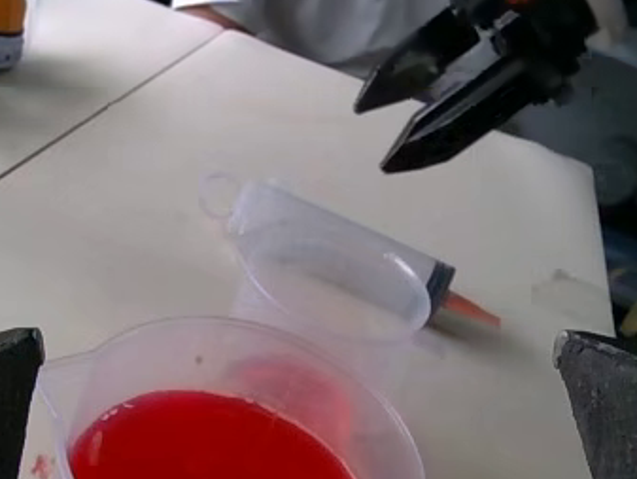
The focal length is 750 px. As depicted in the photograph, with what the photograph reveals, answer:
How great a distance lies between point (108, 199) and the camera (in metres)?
0.435

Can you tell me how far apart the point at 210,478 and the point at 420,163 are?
6.98 inches

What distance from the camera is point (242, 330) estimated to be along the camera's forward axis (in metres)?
0.213

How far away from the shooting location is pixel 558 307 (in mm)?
508

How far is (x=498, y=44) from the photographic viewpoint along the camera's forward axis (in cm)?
33.6

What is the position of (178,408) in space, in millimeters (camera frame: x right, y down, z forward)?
(-42, 51, 218)

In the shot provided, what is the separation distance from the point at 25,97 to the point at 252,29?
48.7 centimetres

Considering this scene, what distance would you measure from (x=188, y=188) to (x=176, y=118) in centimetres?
10.1

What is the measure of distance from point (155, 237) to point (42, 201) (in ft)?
0.222

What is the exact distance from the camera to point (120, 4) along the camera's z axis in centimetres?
73.8

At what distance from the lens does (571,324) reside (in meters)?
0.496

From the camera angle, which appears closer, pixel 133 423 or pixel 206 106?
pixel 133 423

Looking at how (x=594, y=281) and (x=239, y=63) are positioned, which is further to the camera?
(x=239, y=63)

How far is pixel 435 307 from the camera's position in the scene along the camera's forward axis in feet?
1.403

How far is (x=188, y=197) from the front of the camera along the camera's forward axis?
46.6 cm

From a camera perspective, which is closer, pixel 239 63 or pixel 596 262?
pixel 596 262

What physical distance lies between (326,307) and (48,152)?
0.662 feet

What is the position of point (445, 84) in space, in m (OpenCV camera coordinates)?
(0.055, -0.069, 0.348)

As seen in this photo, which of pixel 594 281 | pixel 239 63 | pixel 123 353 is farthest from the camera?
pixel 239 63

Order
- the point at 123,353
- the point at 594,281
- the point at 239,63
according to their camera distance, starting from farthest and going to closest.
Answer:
1. the point at 239,63
2. the point at 594,281
3. the point at 123,353

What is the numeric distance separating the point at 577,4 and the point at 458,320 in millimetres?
189

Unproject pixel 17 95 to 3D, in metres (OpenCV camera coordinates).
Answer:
(-0.208, -0.100, 0.505)

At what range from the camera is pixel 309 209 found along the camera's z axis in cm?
50.0
